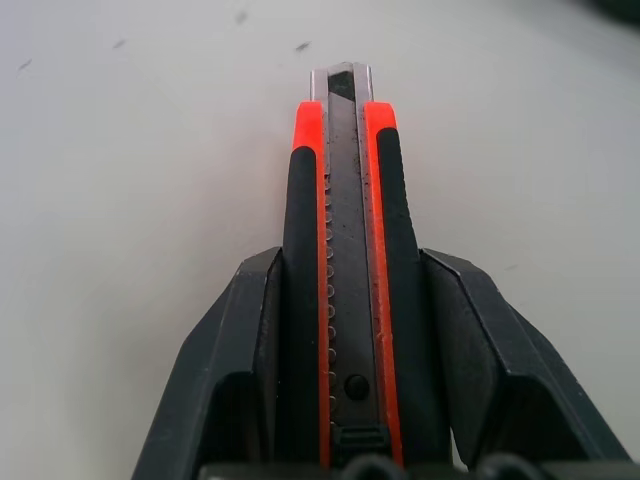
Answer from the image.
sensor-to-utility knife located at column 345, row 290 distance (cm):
8
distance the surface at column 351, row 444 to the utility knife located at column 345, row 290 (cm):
3
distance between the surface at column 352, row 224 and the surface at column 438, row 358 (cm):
3
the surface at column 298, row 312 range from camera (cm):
8
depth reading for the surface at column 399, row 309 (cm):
8
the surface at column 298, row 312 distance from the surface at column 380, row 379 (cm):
2
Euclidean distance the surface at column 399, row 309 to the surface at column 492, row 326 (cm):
2
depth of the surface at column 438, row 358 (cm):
8
